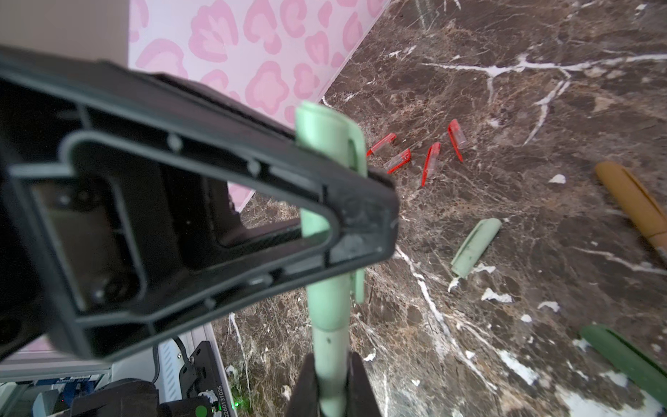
1. Tell me if the pale green pen seen at <329, 340> is nearer to the camera than 0.05m.
no
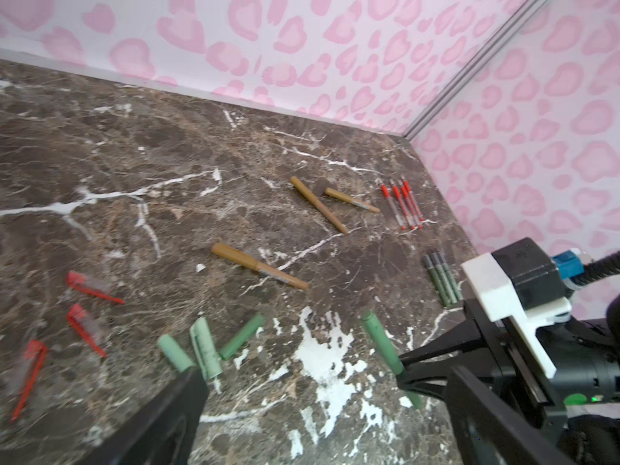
2. Tell me if the spot at pixel <380, 38> is nearer to the camera than 1m.
yes
